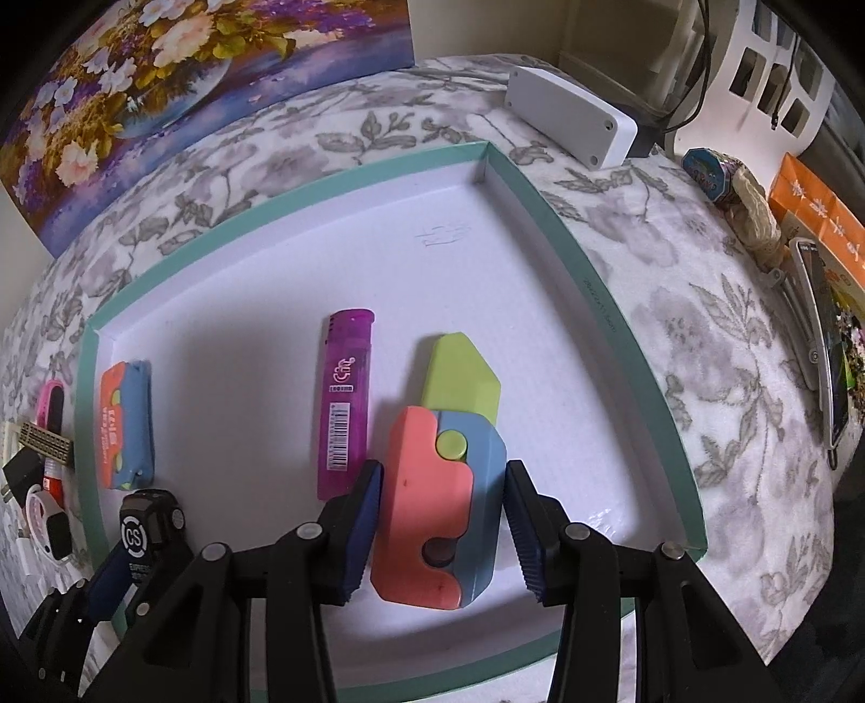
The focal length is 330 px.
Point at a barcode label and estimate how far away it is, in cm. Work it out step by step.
Pixel: (338, 438)
Opposite edges: (336, 470), (339, 402)
Size in the image = sqrt((339 - 336)^2 + (470 - 402)^2) = 68 px
Real size: about 2.6 cm
Distance = focal length * real size / size in the image = 330 * 2.6 / 68 = 12.6 cm
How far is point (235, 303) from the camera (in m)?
0.155
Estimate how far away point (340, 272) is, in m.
0.158
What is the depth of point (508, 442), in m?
0.132
